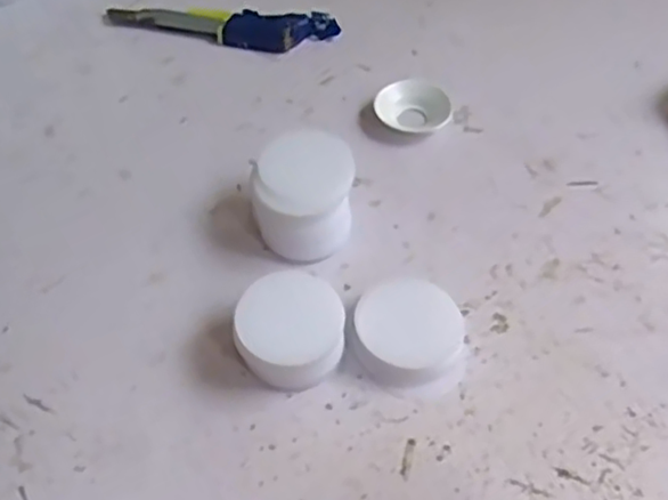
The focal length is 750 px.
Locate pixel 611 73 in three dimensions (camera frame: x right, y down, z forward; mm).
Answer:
(227, -144, 619)

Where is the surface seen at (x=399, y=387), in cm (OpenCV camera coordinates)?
(3.7, 7.9, 43.0)

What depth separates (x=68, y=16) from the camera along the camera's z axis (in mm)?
662

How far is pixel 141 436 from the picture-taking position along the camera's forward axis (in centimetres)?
40.8

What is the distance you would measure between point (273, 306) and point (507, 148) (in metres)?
0.246

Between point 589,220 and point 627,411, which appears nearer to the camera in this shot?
point 627,411

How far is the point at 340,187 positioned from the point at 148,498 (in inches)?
8.25

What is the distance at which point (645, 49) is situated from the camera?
635 millimetres

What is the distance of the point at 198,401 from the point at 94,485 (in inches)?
2.75

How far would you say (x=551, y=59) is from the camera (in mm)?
631

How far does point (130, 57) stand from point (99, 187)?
0.503 ft

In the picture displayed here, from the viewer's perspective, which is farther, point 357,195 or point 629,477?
point 357,195

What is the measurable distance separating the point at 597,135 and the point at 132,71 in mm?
371

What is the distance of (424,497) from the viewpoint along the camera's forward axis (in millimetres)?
390

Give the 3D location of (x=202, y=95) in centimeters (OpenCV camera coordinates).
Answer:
(-10.3, -12.1, 58.6)

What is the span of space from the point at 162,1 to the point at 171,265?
0.292m

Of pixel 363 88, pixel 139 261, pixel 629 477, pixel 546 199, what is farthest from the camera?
pixel 363 88

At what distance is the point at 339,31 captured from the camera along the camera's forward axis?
0.638 metres

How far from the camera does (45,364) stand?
436 mm

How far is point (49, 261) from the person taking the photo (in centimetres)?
48.0

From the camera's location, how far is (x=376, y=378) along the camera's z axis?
1.423ft

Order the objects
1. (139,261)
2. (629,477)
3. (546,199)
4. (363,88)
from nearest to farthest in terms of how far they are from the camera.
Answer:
(629,477) < (139,261) < (546,199) < (363,88)
